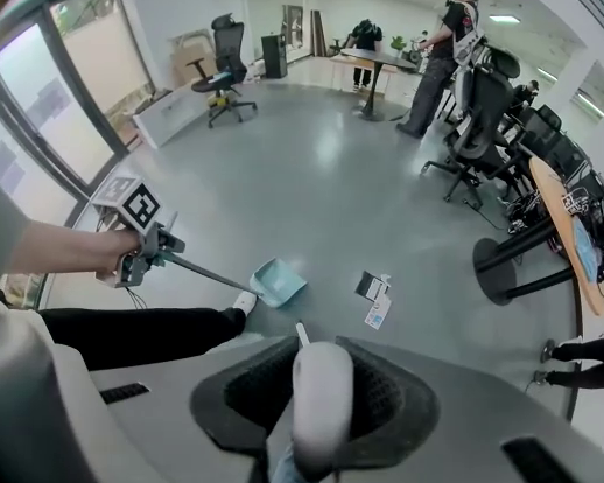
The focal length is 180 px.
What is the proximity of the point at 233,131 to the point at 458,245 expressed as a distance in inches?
98.41

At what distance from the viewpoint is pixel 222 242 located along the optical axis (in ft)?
3.889

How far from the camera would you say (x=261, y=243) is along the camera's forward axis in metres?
1.164

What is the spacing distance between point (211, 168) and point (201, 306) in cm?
123.5

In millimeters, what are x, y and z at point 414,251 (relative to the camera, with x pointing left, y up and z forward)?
(-775, -63, 1080)

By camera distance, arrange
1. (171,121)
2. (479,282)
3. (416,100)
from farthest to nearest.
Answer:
(171,121), (416,100), (479,282)

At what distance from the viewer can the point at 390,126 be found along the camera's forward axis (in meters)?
1.783

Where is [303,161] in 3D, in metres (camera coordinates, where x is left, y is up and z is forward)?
(-0.009, 0.707, 1.496)

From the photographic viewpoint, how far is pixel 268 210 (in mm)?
1277

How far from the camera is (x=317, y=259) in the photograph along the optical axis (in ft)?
3.585

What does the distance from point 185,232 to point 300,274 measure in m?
0.938

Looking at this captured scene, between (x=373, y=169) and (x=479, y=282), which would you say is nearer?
(x=479, y=282)

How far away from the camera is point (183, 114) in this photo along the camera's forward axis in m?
1.960

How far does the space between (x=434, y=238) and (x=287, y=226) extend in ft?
3.571

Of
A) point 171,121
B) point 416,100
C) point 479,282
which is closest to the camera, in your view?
point 479,282

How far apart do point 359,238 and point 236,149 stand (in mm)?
1474

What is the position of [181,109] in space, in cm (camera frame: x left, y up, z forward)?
(167.7, 181.9, 188.4)

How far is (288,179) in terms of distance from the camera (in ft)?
4.620

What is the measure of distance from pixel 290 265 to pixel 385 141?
1.632 m

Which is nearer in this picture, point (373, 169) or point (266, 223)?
point (266, 223)

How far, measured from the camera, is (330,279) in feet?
3.386

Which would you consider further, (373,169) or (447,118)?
(447,118)

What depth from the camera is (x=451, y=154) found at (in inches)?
42.55
